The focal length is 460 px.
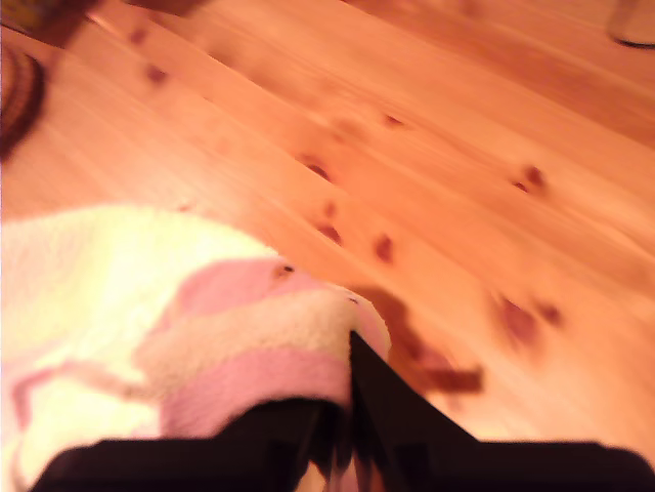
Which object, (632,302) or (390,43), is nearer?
(632,302)

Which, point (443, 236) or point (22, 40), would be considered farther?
point (22, 40)

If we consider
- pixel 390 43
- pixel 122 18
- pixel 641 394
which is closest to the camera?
pixel 641 394

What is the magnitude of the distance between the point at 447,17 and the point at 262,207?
284 millimetres

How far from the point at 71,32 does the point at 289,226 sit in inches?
16.99

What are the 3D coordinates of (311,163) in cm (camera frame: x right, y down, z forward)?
(-2.3, -8.4, 47.6)

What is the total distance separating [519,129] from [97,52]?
51.6 centimetres

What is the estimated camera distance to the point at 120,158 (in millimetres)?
528

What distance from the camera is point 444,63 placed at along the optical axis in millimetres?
482

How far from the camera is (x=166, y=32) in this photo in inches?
22.88

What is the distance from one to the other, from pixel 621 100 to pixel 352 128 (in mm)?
250

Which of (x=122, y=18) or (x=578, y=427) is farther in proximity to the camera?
(x=122, y=18)

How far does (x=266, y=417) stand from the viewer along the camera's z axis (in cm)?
8.5

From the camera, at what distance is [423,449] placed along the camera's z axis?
0.060m

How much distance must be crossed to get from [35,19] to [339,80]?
0.440 m

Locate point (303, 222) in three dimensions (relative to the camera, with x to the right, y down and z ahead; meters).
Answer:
(-0.030, -0.022, 0.456)

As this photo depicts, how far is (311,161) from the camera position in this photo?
477 mm

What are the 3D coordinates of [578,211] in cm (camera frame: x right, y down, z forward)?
(21.2, -3.0, 40.5)

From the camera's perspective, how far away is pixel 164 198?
49.8 centimetres

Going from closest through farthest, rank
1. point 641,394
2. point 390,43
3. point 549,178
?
1. point 641,394
2. point 549,178
3. point 390,43

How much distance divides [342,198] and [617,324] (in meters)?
0.257

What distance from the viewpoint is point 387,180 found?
0.452 meters

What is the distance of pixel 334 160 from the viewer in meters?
0.472
